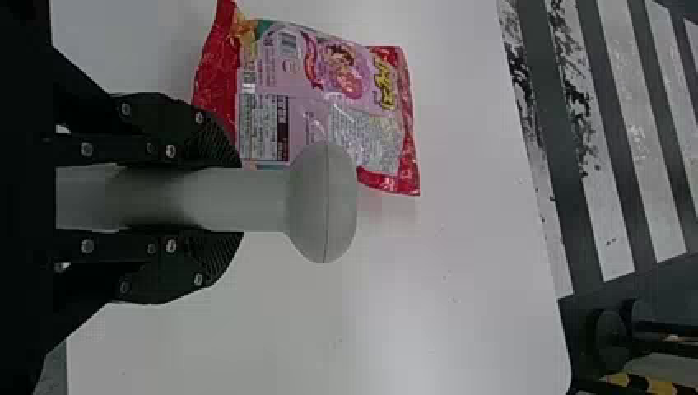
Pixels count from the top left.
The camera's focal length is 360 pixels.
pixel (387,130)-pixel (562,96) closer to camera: pixel (387,130)
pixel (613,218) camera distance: 2.22 m
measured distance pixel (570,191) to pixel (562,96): 0.60 m
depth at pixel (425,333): 0.42 m
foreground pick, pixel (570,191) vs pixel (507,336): pixel (507,336)
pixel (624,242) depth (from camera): 2.24 m
